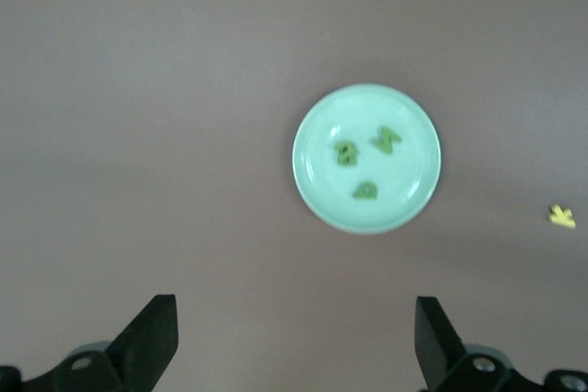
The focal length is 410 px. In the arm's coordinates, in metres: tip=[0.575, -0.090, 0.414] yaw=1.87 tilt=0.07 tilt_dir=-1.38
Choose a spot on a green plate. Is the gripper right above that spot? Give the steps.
Green plate: pixel (315, 188)
Spot straight below the gripper: (334, 186)
Error right in the picture: about -0.027 m
Error up in the picture: about -0.002 m
Picture right, in the arm's axes = (cos(yaw), sin(yaw)) = (cos(1.87), sin(1.87)) = (-0.295, 0.956)
Picture up, in the arm's axes = (-sin(yaw), cos(yaw)) = (-0.956, -0.295)
Move = error right * picture right + error up * picture up = -0.027 * (-0.295, 0.956) + (-0.002) * (-0.956, -0.295) = (0.010, -0.025) m
Target = tip + move = (0.575, -0.090) + (0.010, -0.025) = (0.585, -0.115) m
Length of the move = sqrt(0.010^2 + (-0.025)^2) = 0.027 m
Lined up (within 0.02 m)? 0.027 >= 0.02, so no
